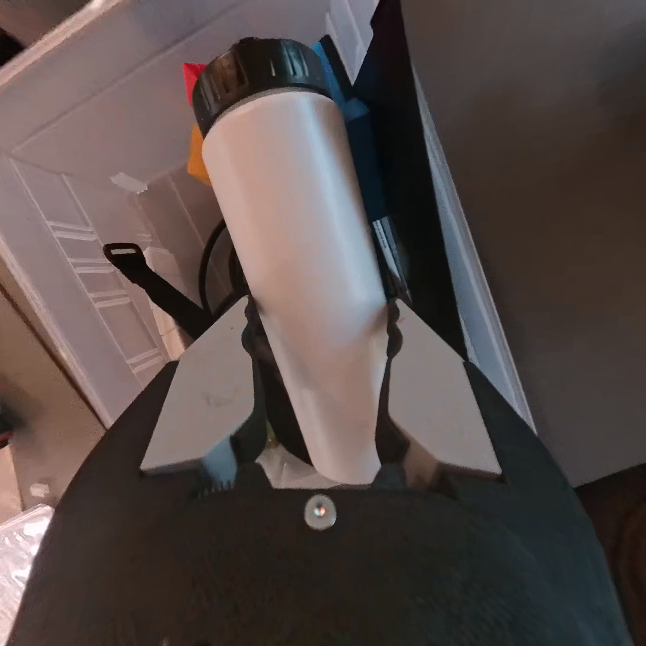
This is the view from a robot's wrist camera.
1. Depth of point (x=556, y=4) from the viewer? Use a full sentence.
Point (x=556, y=4) has a depth from the camera of 18.1 cm.
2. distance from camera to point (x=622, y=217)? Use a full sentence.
The depth of point (x=622, y=217) is 20.2 cm.
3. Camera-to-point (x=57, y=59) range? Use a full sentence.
Point (x=57, y=59) lies at roughly 12.7 cm from the camera.
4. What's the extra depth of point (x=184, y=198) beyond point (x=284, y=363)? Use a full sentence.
Along the optical axis, point (x=184, y=198) is offset behind point (x=284, y=363) by 8.9 cm.
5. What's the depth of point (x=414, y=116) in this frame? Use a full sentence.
From the viewpoint of this photo, point (x=414, y=116) is 10.0 cm away.
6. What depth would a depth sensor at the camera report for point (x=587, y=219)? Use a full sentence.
Along the camera's viewing axis, point (x=587, y=219) is 20.5 cm out.
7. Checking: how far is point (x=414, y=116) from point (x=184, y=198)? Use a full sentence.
distance from point (x=414, y=116) to point (x=184, y=198) is roughly 19.6 cm
